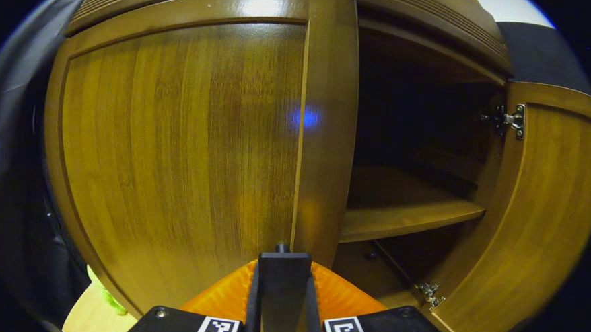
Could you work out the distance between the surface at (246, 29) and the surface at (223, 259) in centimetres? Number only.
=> 19
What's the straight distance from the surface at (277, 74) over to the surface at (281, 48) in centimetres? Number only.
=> 2
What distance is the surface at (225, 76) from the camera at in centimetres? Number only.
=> 12
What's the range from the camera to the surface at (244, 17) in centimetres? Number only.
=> 10
